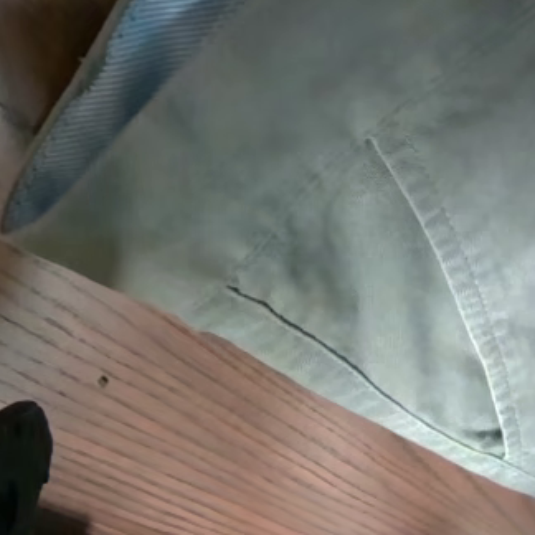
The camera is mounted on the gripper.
Relative to the gripper, the fabric at (459, 187) is on the right.
